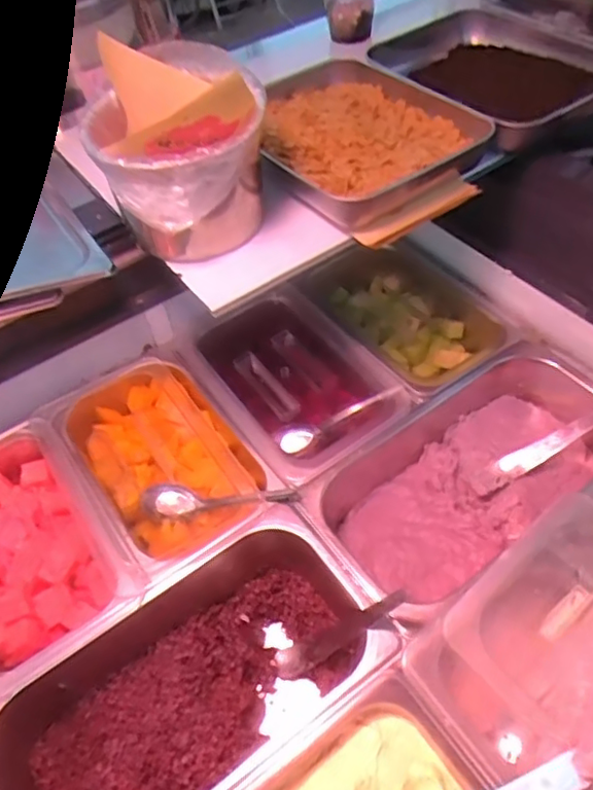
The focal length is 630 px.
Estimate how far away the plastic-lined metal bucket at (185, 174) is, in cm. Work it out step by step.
Edge pixels: (172, 41), (172, 261)
Real size ≈ 19.5 cm
Size in the image = 261 - 41 = 220 px
Distance from the camera = focal length · real size / size in the image = 630 · 19.5 / 220 = 55.8 cm
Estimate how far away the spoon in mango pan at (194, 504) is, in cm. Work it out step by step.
Edge pixels: (141, 503), (300, 496)
Real size ≈ 15.8 cm
Size in the image = √((300 - 141)² + (503 - 496)²) = 159 px
Distance from the camera = focal length · real size / size in the image = 630 · 15.8 / 159 = 62.6 cm
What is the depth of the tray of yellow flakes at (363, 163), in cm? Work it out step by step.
Edge pixels: (261, 137), (492, 137)
Real size ≈ 23.3 cm
Size in the image = 492 - 261 = 231 px
Distance from the camera = focal length · real size / size in the image = 630 · 23.3 / 231 = 63.5 cm
